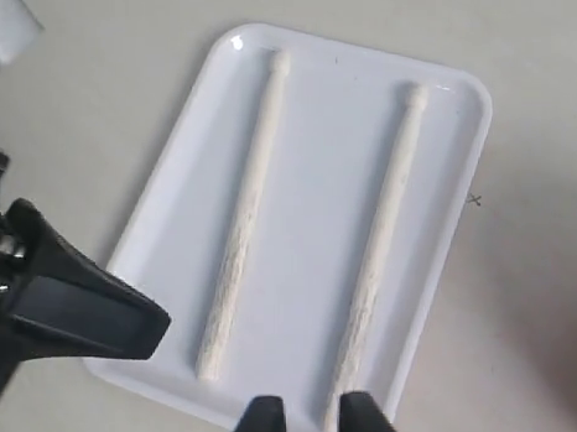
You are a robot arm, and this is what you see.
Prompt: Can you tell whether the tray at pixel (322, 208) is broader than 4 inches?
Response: yes

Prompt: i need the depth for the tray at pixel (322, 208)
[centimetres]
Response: 39.4 centimetres

